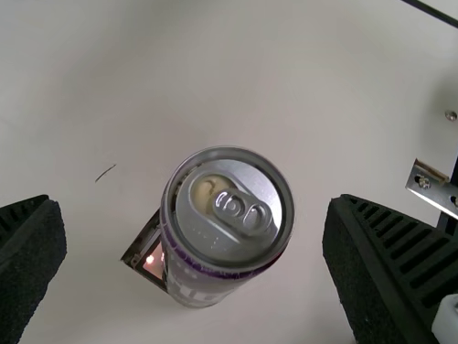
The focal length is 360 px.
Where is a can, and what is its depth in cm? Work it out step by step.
Pixel: (226, 204)
Endpoints: (161, 226), (292, 226)
Apparent span = 292 - 161 = 131 px
Physical span ≈ 5.5 cm
Depth = focal length · physical span / apparent span = 360 · 5.5 / 131 = 15.1 cm
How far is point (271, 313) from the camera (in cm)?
27.6
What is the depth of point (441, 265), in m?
0.079
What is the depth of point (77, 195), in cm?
29.3
